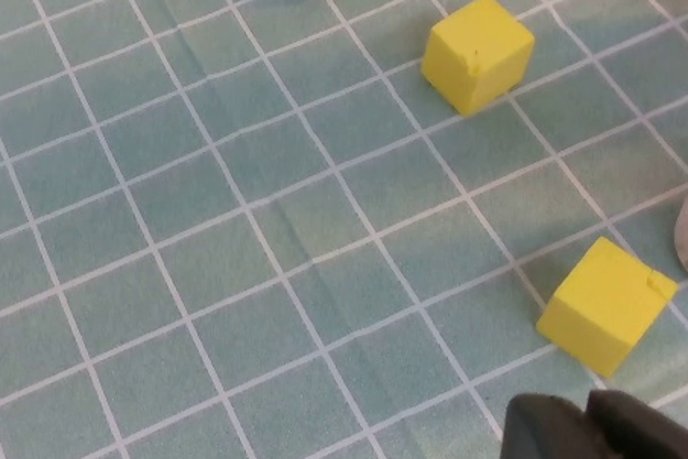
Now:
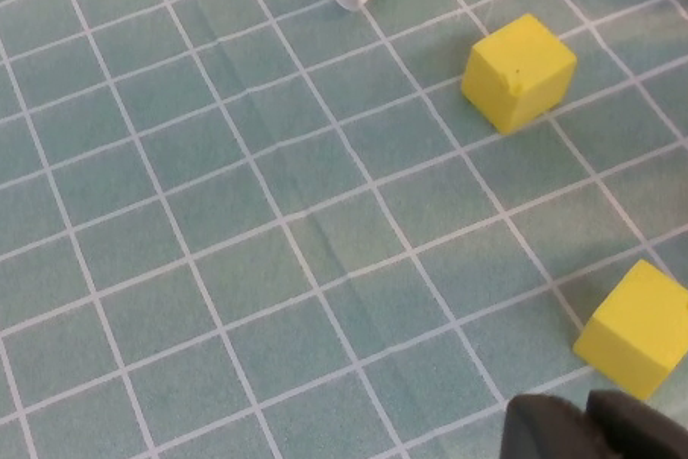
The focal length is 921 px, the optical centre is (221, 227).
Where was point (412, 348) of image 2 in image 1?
[377, 332]
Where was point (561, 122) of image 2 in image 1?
[520, 102]
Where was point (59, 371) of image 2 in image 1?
[24, 365]
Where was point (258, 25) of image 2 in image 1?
[218, 10]
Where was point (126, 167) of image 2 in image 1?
[88, 158]
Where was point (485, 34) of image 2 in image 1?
[444, 15]
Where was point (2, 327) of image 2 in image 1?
out of view
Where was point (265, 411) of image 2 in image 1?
[231, 399]
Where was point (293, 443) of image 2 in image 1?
[261, 430]
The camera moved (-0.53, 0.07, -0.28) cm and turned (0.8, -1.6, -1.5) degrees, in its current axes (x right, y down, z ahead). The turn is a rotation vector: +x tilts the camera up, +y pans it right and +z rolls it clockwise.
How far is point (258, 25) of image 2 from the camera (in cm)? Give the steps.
Match in image 1: (218, 10)
Lens distortion: small
With the camera's turn undone = (218, 10) rotated by (-0.8, 1.6, 1.5) degrees = (249, 24)
Shift in x = 249 - 258 = -9 px, too small to triangulate
Depth by eye ≈ 51.7 cm
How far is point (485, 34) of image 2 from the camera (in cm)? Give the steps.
Match in image 1: (444, 15)
Lens distortion: small
With the camera's turn undone = (444, 15) rotated by (-0.8, 1.6, 1.5) degrees = (476, 33)
Shift in x = 476 - 485 = -9 px, too small to triangulate
Depth by eye ≈ 49.8 cm
